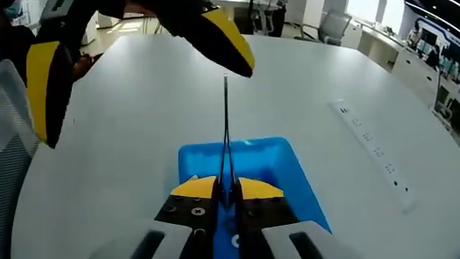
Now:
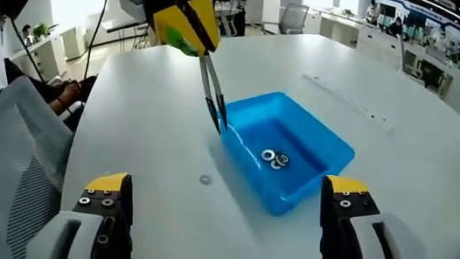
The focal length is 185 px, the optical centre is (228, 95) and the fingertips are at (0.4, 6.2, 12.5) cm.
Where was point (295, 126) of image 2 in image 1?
[285, 184]
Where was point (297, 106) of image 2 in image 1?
[295, 160]
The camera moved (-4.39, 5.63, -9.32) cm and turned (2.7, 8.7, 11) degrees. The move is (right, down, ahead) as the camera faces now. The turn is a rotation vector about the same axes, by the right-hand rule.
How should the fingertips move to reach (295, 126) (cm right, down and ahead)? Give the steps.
In image 1: (285, 184)
Lens distortion: too large to triangulate
Depth ~ 27.8 cm
Right of the camera ~ 10.6 cm
Down from the camera ~ 5.0 cm
Offset = (right, down, depth) - fingertips = (10.6, 5.0, 27.8) - (0.4, 6.2, 12.5) = (10.2, -1.2, 15.3) cm
Between the fingers? no
